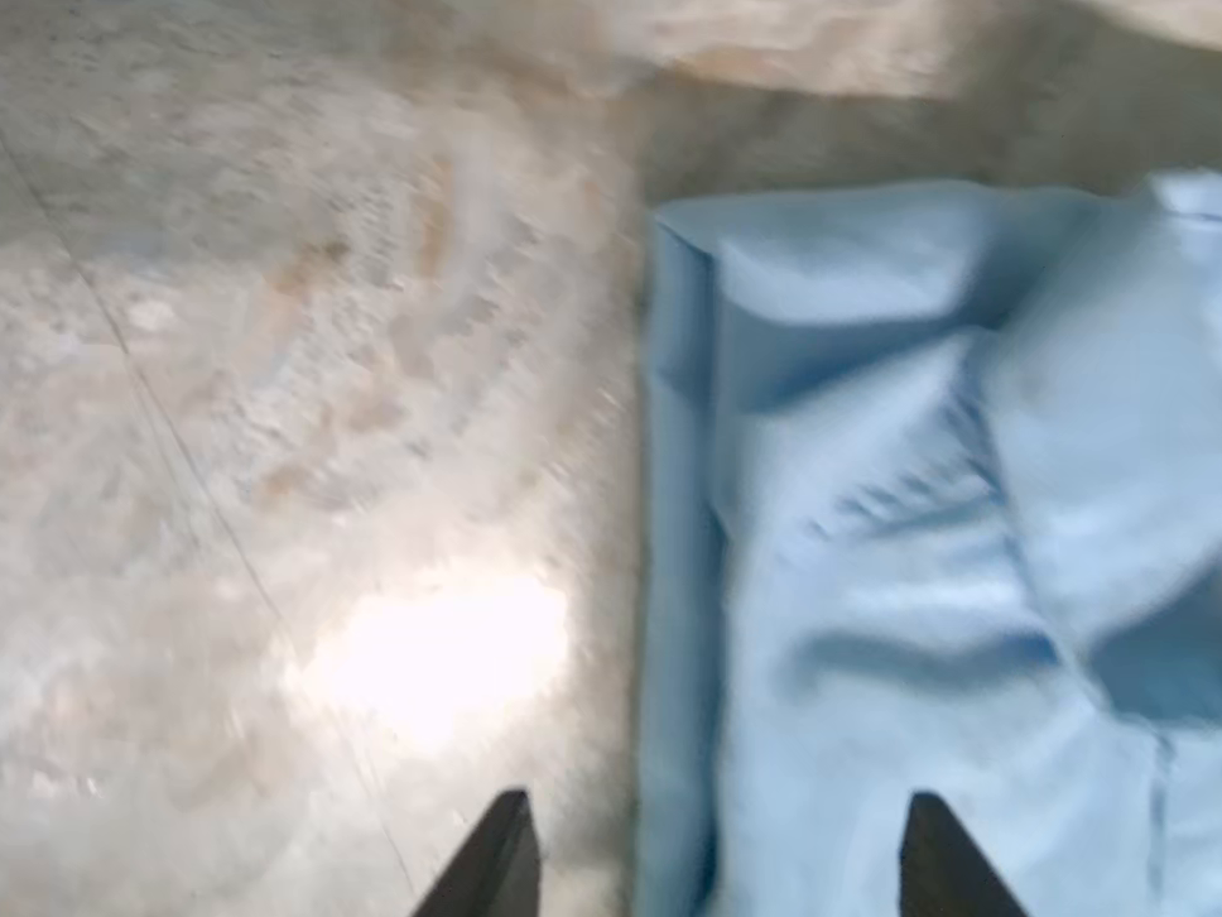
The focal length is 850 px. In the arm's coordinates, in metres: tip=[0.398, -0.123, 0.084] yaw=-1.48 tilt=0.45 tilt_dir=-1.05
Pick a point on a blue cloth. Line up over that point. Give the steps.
Blue cloth: pixel (1144, 515)
Spot straight below the gripper: (548, 519)
Gap right in the picture ≈ 0.097 m
Gap up in the picture ≈ 0.004 m
Picture right, in the arm's axes = (cos(yaw), sin(yaw)) = (cos(-1.48), sin(-1.48)) = (0.091, -0.996)
Picture up, in the arm's axes = (-sin(yaw), cos(yaw)) = (0.996, 0.091)
Move = gap right × picture right + gap up × picture up = 0.097 × (0.091, -0.996) + 0.004 × (0.996, 0.091) = (0.013, -0.096) m
Target = tip + move = (0.398, -0.123) + (0.013, -0.096) = (0.411, -0.219) m
Length of the move = √(0.013² + (-0.096)²) = 0.097 m
Already lined up (within 0.02 m)? 0.097 ≥ 0.02, so no
